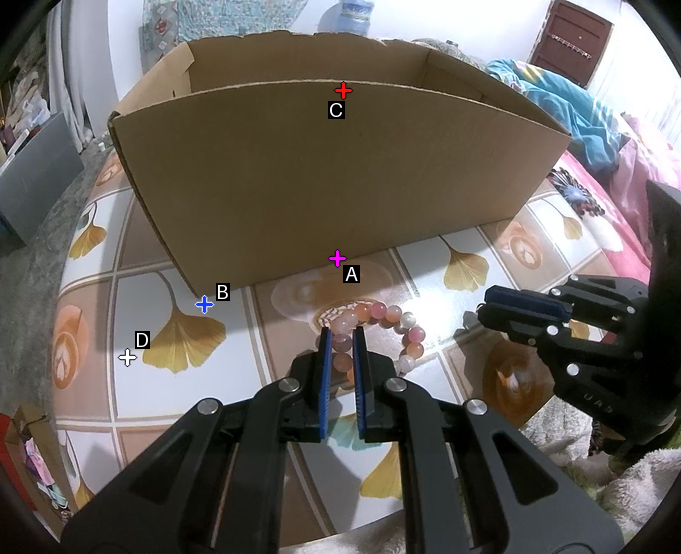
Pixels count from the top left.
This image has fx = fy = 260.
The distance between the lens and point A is 16.1 cm.
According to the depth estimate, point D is 10.7 cm from the camera.
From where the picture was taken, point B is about 13.7 cm away.
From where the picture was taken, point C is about 6.7 cm away.
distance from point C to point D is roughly 16.8 cm
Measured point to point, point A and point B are 8.5 cm apart.
